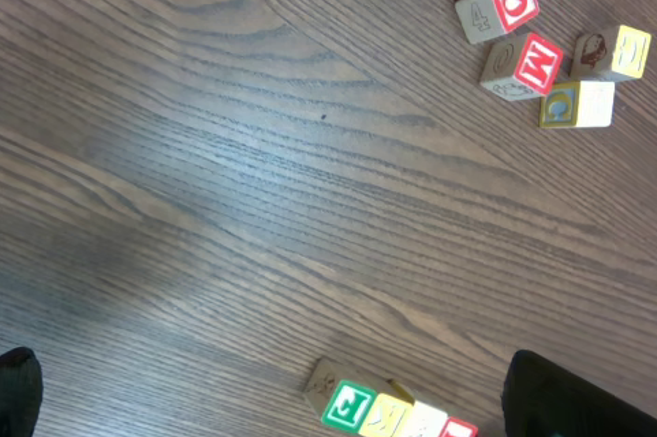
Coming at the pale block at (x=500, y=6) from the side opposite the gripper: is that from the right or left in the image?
right
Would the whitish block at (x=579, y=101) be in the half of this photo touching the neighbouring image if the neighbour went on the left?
no
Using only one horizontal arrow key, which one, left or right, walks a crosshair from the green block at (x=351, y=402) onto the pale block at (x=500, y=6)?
right
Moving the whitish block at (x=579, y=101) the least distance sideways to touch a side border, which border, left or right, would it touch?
right
